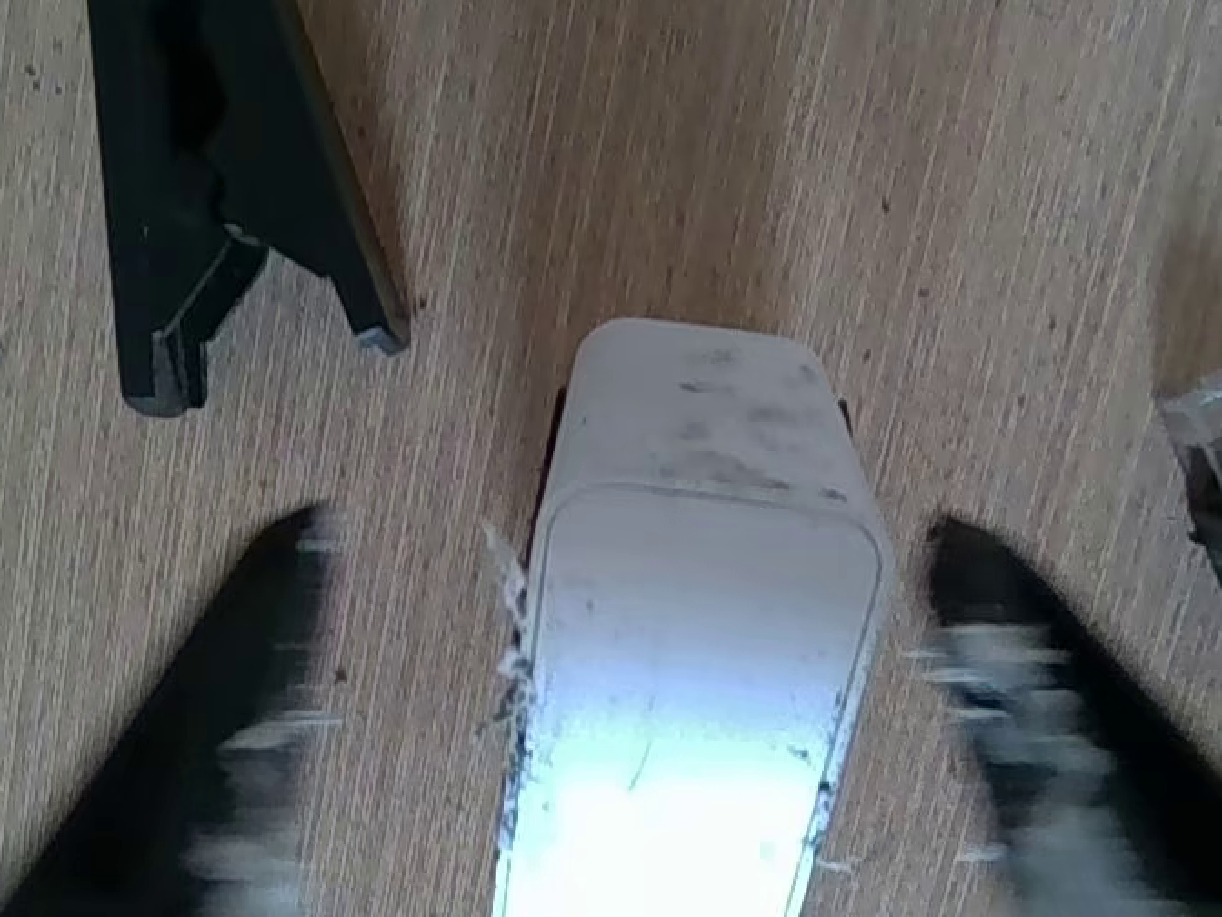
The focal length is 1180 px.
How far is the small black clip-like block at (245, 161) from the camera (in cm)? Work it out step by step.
Actual size ≈ 2.7 cm
Edge pixels: (102, 175), (350, 151)
Apparent size = sqrt((350 - 102)^2 + (175 - 151)^2) = 249 px
Depth = focal length * actual size / apparent size = 1180 * 2.7 / 249 = 12.8 cm
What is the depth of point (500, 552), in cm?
15.2
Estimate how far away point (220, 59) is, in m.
0.123
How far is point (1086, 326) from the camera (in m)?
0.144
